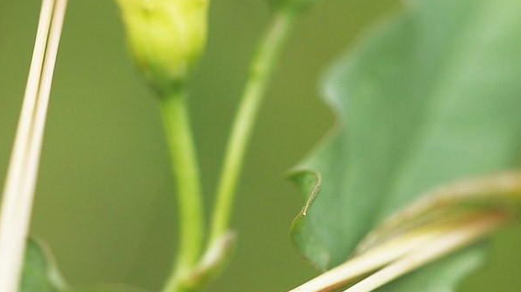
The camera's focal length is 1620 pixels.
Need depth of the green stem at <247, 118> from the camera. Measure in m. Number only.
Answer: 0.072
